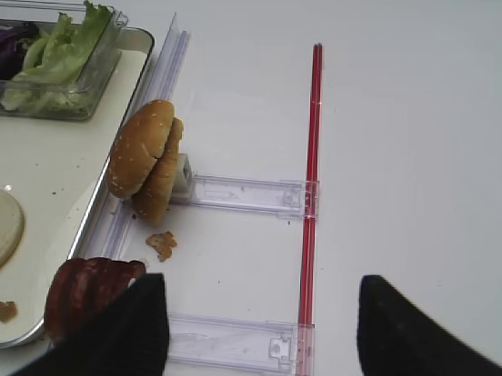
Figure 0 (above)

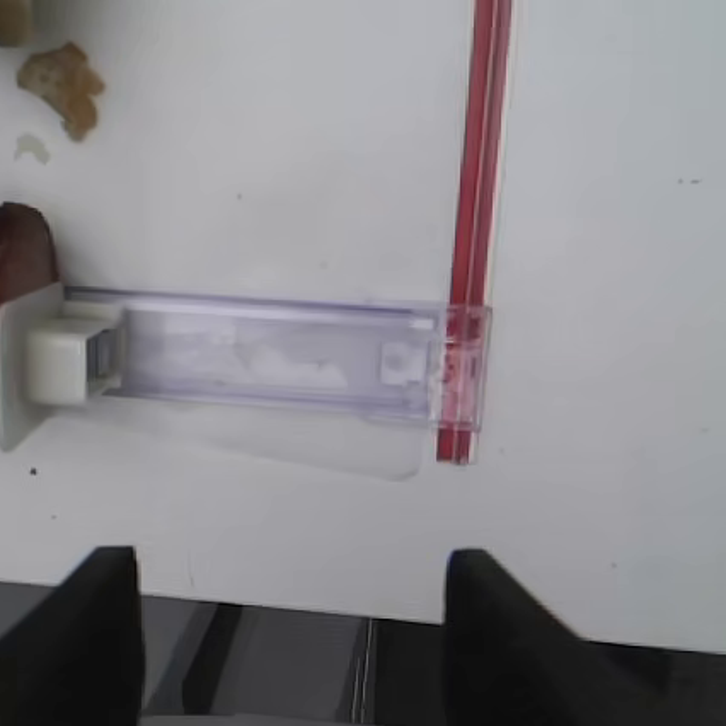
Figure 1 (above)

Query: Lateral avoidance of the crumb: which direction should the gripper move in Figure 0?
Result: Right.
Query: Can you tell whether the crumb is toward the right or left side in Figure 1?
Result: Left.
